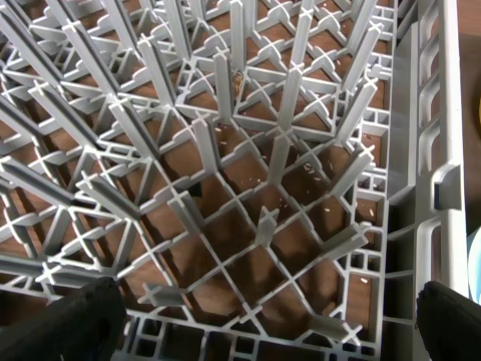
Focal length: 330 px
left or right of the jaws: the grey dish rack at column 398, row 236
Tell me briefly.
Easy: right.
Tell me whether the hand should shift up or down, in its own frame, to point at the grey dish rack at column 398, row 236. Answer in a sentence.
The gripper should go down.
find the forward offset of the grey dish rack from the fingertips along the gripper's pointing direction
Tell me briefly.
13.2 cm or so.
